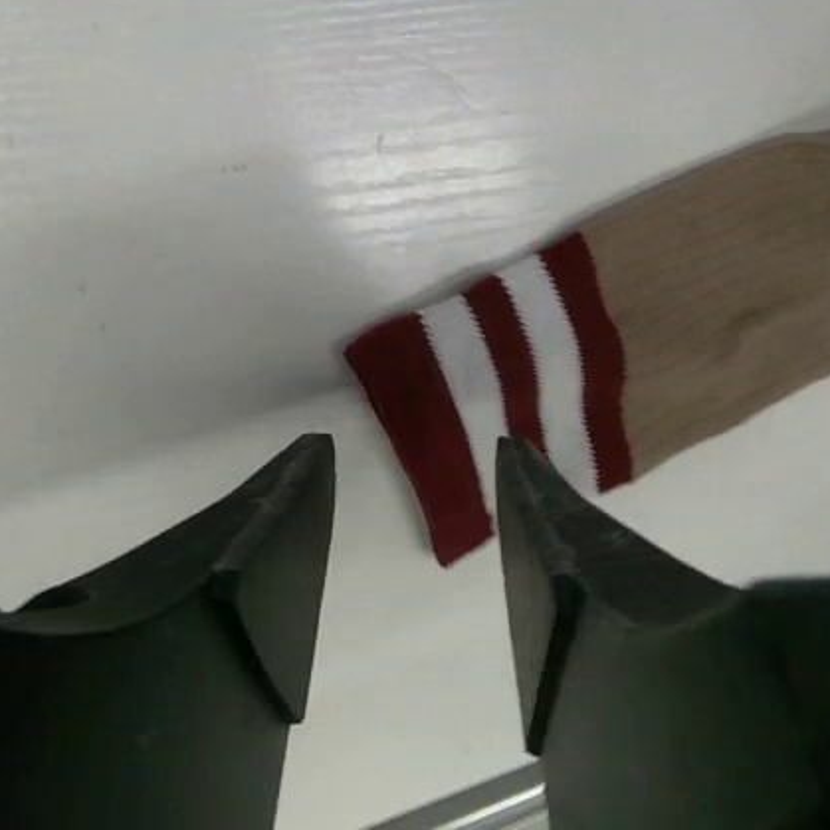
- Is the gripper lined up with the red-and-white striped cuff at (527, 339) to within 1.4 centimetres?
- No.
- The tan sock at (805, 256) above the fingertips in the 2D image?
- Yes.
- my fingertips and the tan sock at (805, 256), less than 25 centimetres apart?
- Yes.
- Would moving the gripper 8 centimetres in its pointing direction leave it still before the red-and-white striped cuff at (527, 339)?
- No.
